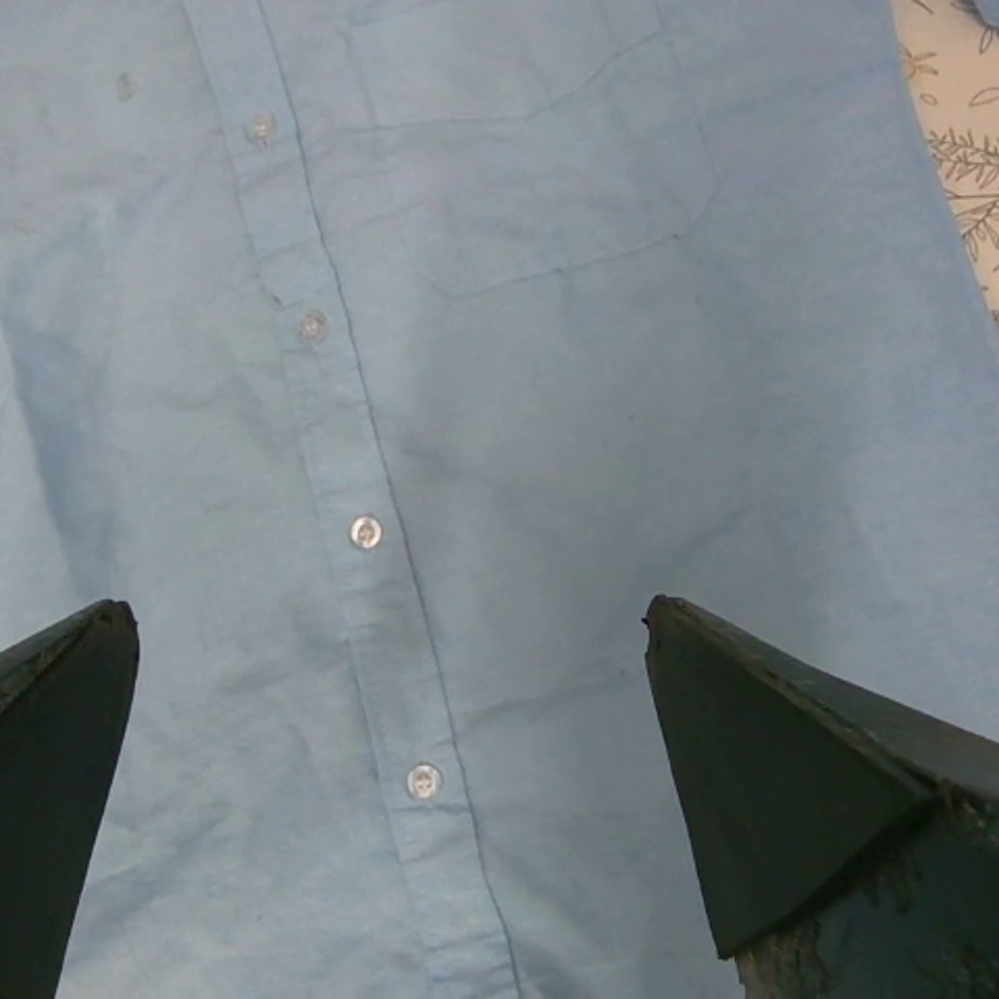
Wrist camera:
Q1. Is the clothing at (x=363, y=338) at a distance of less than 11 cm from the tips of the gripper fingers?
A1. No.

